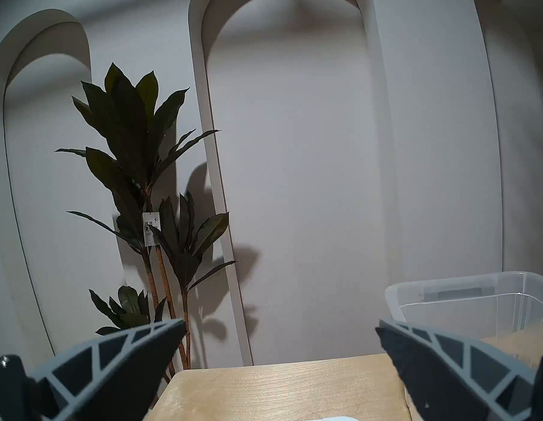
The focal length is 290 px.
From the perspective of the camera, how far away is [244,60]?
4.704 feet

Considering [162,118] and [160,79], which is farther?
[160,79]

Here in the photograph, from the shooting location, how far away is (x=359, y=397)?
0.373 m

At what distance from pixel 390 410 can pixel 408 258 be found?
1.028 m

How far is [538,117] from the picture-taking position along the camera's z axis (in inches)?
52.58

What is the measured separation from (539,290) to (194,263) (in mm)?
1103

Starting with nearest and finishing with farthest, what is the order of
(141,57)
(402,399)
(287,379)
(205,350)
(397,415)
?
(397,415)
(402,399)
(287,379)
(141,57)
(205,350)

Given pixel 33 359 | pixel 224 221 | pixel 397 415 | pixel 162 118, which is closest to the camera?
pixel 397 415

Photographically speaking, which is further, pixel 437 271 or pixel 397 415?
pixel 437 271

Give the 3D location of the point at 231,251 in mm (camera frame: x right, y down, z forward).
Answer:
(-207, 205, 1476)

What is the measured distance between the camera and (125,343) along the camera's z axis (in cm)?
8.0

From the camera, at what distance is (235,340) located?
1367 millimetres

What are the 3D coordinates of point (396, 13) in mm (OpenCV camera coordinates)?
(529, -863, 1179)

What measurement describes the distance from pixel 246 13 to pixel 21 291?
6.630 feet

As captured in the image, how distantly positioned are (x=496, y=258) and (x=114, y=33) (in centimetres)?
206.2

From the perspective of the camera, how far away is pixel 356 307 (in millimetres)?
1476

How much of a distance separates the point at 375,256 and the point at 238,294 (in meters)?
0.734

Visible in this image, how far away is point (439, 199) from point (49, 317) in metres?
2.291

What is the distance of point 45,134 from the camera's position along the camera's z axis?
1.531m

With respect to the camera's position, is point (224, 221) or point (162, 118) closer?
point (162, 118)

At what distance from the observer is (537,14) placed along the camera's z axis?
4.218ft

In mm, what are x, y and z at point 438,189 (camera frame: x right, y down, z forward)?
(734, -103, 1219)

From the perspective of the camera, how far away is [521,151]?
53.43 inches
